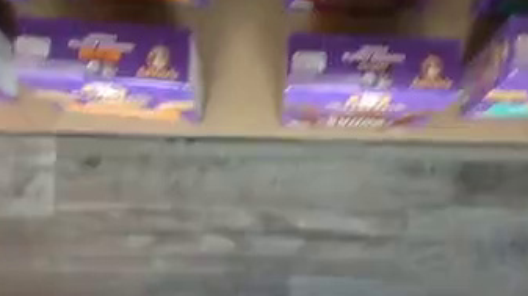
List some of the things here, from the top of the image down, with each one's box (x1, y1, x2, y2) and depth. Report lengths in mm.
1. purple snack box: [16, 19, 202, 122], 738 mm
2. purple snack box: [284, 33, 462, 128], 743 mm

